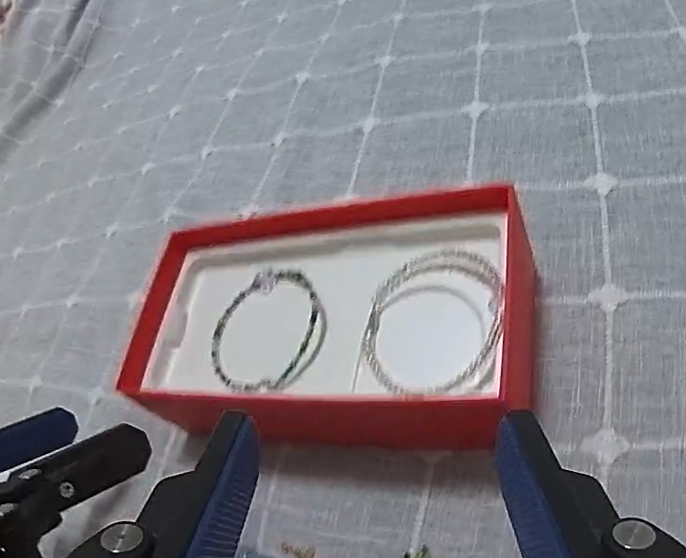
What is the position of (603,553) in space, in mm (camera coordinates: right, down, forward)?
(38, 41, 74)

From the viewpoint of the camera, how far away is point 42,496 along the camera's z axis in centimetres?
16.2

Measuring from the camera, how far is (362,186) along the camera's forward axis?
0.348 m

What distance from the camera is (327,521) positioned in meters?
0.237

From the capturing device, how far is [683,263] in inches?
9.13

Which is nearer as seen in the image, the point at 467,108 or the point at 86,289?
the point at 467,108

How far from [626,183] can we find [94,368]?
0.338 meters

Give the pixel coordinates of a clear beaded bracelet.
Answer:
(432, 322)

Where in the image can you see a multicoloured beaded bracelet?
[268,332]

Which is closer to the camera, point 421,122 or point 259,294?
point 259,294

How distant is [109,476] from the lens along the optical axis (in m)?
0.184

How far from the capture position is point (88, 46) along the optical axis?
0.787 metres

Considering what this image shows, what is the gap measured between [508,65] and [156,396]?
301 mm

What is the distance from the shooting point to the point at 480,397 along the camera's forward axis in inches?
7.13

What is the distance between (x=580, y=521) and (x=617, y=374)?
6.09 inches

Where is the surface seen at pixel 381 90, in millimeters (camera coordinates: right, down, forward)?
(26, -135, 402)

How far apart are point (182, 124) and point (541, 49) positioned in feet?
1.036

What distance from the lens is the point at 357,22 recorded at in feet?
1.592

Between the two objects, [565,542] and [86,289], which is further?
[86,289]

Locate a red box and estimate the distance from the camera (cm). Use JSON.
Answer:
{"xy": [305, 426], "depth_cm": 24.1}
